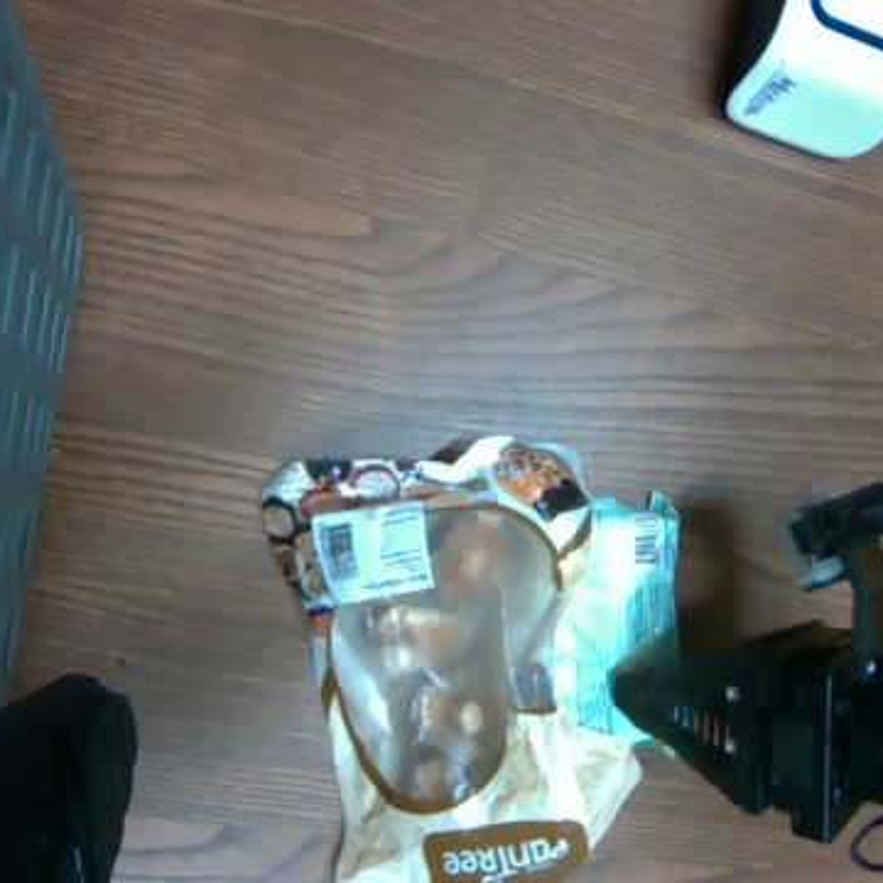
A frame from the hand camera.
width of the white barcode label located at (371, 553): 0.047 m.
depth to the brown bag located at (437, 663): 0.372 m.
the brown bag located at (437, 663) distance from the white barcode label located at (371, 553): 0.069 m.
